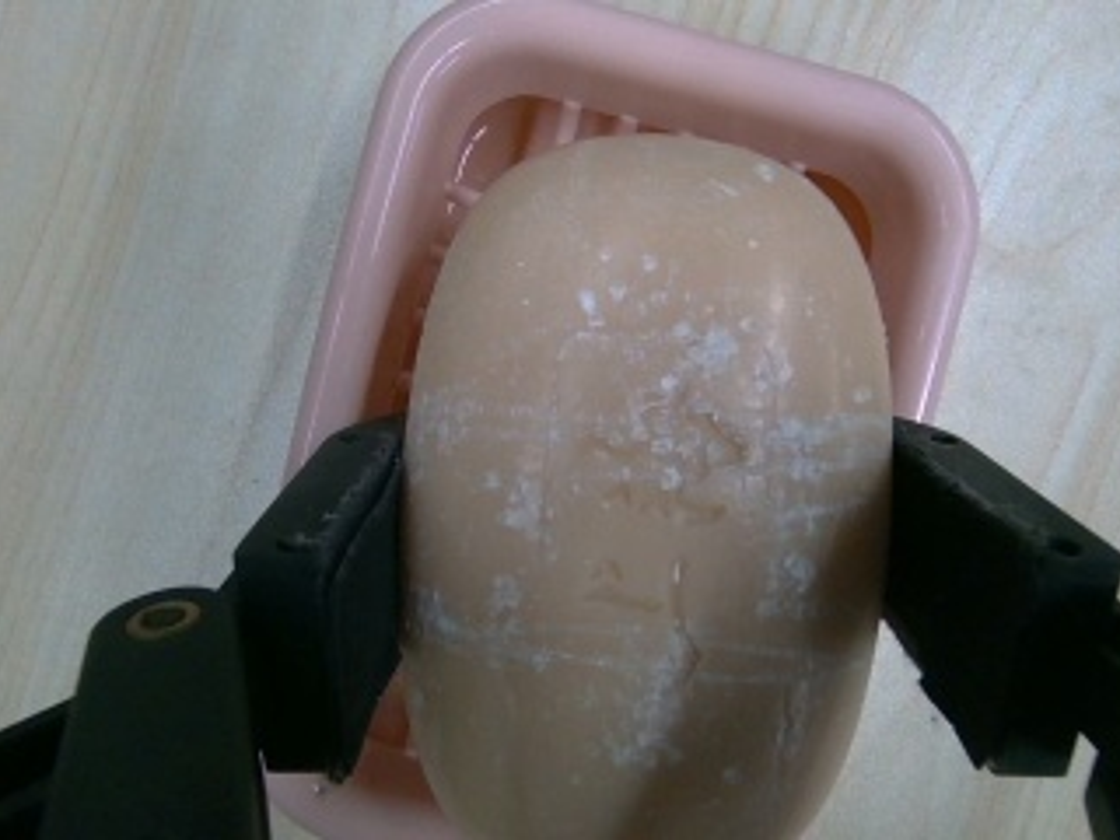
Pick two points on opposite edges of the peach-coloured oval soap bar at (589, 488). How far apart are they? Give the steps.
Actual span ≈ 5.1 cm
Edge pixels: (411, 488), (887, 488)
Span in the image = 887 − 411 = 476 px
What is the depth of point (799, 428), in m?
0.07
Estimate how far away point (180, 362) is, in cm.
13.3
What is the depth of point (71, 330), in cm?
13.2
